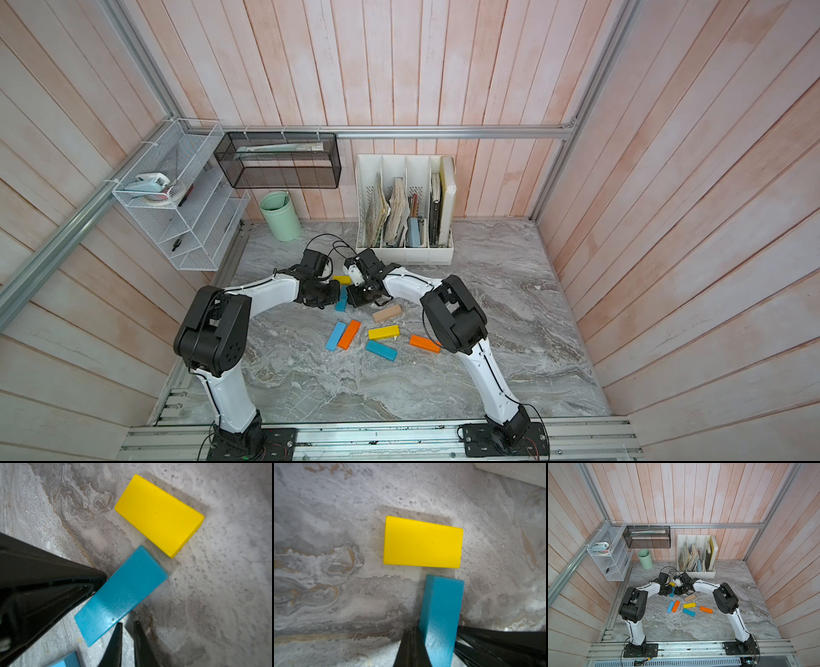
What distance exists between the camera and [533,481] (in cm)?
12.0

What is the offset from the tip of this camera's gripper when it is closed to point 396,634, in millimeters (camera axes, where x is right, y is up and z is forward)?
(-13, -3, 2)

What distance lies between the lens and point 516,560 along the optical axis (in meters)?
0.126

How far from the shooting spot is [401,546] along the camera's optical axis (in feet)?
0.253

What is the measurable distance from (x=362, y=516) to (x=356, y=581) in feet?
0.147

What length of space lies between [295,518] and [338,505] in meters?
0.027

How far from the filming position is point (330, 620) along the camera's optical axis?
0.271ft

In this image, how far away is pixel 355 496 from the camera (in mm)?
82

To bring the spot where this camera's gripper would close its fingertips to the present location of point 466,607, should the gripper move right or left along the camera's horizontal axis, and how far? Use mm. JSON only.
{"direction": "right", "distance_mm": 55}

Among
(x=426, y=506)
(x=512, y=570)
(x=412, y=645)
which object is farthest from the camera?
(x=512, y=570)

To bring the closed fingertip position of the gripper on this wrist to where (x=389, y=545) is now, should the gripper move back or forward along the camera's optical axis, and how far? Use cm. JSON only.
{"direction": "back", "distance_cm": 1.9}

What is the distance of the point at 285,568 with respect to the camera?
0.074 metres

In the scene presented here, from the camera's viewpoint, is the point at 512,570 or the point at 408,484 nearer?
the point at 408,484

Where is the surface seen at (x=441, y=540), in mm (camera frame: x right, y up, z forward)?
(23, 17, 83)

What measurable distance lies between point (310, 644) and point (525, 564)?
217 millimetres

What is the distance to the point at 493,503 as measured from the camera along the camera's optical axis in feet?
0.370

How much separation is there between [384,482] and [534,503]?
164mm

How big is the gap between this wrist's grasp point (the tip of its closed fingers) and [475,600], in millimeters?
71

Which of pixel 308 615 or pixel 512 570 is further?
pixel 512 570

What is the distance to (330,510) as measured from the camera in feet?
0.258

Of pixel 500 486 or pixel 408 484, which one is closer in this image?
pixel 408 484

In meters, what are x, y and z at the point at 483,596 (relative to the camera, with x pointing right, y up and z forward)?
(0.076, -0.031, 0.117)

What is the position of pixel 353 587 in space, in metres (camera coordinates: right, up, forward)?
(-0.042, -0.015, 0.085)

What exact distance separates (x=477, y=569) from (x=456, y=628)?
0.058 m

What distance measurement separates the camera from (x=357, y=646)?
0.088 metres

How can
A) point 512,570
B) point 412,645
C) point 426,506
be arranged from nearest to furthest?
point 412,645 < point 426,506 < point 512,570

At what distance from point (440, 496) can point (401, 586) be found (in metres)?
0.079
